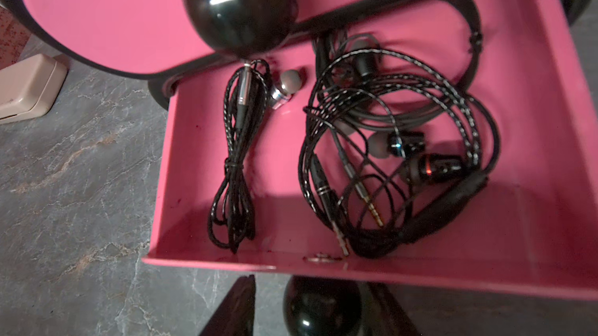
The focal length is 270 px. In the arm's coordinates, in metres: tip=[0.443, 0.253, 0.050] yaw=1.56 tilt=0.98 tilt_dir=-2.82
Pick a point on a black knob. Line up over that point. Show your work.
Black knob: pixel (241, 5)
Going straight down, the gripper lands at: (309, 290)
Error right in the picture ≈ 0.013 m, after correcting for the viewing angle (in raw pixels, the point is left of the landing spot)
Error up in the picture ≈ 0.059 m
Picture right, in the arm's axes = (cos(yaw), sin(yaw)) = (cos(1.56), sin(1.56)) = (0.011, 1.000)
Picture up, in the arm's axes = (-sin(yaw), cos(yaw)) = (-1.000, 0.011)
Move = error right * picture right + error up * picture up = 0.013 * (0.011, 1.000) + 0.059 * (-1.000, 0.011) = (-0.059, 0.014) m
New position = tip + move = (0.443, 0.253) + (-0.059, 0.014) = (0.384, 0.267) m
Length of the move = sqrt((-0.059)^2 + 0.014^2) = 0.061 m
Lined up to begin with (within 0.02 m)? 0.061 >= 0.02, so no
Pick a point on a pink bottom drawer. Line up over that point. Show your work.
Pink bottom drawer: pixel (542, 237)
Going straight down, the gripper lands at: (309, 290)
Error right in the picture ≈ 0.077 m
Error up in the picture ≈ 0.016 m
Picture right, in the arm's axes = (cos(yaw), sin(yaw)) = (cos(1.56), sin(1.56)) = (0.011, 1.000)
Picture up, in the arm's axes = (-sin(yaw), cos(yaw)) = (-1.000, 0.011)
Move = error right * picture right + error up * picture up = 0.077 * (0.011, 1.000) + 0.016 * (-1.000, 0.011) = (-0.015, 0.077) m
New position = tip + move = (0.443, 0.253) + (-0.015, 0.077) = (0.428, 0.330) m
Length of the move = sqrt((-0.015)^2 + 0.077^2) = 0.078 m
Lined up to begin with (within 0.02 m)? 0.078 >= 0.02, so no
